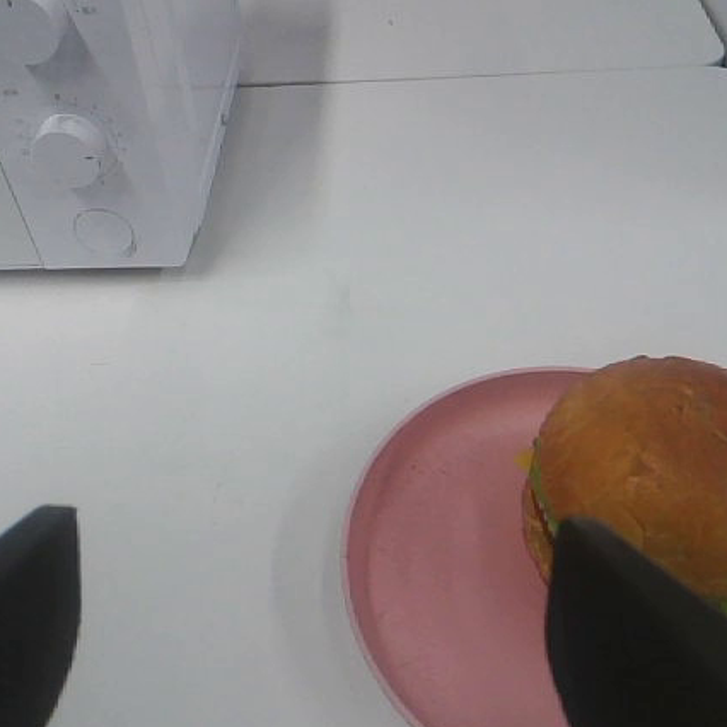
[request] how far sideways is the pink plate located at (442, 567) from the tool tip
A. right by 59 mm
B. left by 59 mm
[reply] A
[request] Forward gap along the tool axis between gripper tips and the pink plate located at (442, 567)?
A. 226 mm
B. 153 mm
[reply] A
